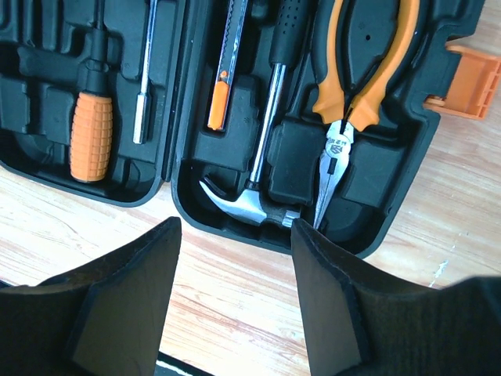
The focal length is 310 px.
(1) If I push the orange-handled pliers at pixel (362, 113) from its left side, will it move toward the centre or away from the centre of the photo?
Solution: away from the centre
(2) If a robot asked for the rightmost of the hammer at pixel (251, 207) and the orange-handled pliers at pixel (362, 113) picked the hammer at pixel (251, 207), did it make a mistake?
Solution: yes
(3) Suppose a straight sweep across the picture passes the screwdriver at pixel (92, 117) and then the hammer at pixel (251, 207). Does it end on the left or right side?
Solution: right
